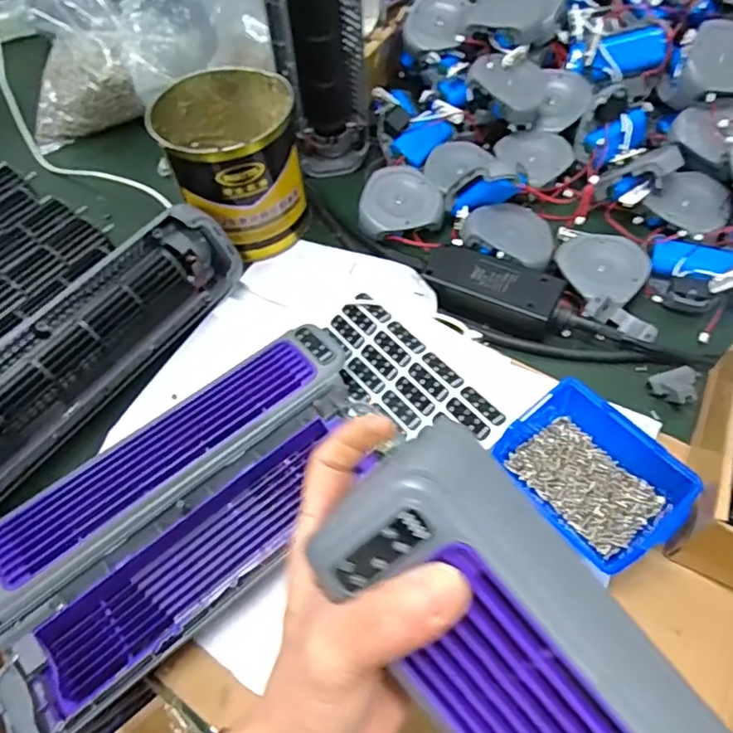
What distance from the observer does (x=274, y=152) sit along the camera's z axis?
1.614ft

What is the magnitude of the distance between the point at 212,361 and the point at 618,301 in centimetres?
34.6

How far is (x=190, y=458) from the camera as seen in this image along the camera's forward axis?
41.4cm

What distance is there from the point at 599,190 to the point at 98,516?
1.679ft

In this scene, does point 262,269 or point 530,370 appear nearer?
point 530,370

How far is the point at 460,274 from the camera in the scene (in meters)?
0.491

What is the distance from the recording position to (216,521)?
400mm

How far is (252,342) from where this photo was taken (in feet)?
1.710

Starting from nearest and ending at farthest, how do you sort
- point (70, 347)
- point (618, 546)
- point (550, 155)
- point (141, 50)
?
1. point (618, 546)
2. point (70, 347)
3. point (141, 50)
4. point (550, 155)

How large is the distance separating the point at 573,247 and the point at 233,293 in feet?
0.984

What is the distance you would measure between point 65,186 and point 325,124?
10.39 inches

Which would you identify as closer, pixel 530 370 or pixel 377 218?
pixel 530 370

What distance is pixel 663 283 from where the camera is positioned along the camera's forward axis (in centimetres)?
50.5

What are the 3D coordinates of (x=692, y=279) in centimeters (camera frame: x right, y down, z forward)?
(27.4, -7.3, 49.4)

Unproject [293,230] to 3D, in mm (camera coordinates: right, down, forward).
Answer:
(-70, -130, 564)

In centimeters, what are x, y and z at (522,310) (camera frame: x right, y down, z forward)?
(12.5, -4.5, 46.9)

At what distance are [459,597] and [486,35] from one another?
0.574m

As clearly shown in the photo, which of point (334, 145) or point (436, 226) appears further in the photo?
point (334, 145)

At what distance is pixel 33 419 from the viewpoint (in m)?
0.432

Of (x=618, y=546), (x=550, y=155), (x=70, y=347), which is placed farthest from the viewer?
(x=550, y=155)

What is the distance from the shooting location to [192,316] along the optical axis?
0.500m

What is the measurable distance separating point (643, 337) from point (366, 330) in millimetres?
222

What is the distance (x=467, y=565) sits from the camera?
0.195m
